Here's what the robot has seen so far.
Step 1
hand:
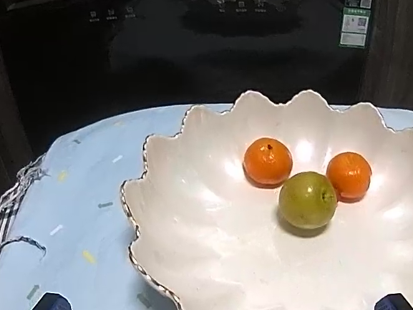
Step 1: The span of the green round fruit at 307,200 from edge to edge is 4.9 cm.
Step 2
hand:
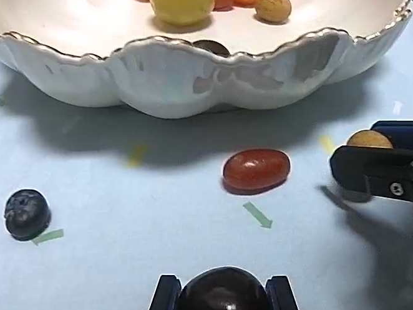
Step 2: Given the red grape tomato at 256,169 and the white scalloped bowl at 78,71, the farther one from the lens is the red grape tomato.
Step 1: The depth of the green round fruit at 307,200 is 29.5 cm.
